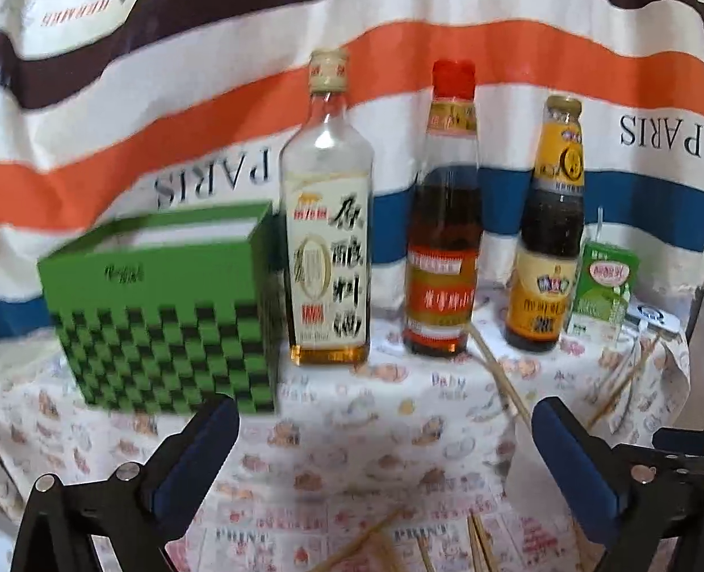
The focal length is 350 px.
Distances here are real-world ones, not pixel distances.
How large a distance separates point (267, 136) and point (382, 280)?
0.174 metres

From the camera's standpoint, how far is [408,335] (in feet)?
1.024

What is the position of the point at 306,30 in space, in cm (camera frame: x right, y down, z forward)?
(-4.8, -23.5, 25.8)

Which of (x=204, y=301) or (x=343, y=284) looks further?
(x=343, y=284)

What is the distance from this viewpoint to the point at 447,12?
0.770ft

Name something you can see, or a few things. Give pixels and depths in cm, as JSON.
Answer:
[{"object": "green checkered box", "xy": [163, 309], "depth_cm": 19.8}]

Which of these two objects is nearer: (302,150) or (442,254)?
(302,150)

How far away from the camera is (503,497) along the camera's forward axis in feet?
0.963

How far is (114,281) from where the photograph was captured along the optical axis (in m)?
0.186

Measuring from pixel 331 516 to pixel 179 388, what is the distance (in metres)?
0.196

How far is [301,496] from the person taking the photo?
30.9 cm

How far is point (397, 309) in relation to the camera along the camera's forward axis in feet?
1.093

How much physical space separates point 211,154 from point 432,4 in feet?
0.803

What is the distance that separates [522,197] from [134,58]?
341 mm

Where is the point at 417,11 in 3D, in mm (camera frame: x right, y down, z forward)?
(47, -227, 218)

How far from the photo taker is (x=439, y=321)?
0.287 metres

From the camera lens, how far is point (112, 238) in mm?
284

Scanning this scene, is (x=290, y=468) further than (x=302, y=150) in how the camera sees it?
Yes
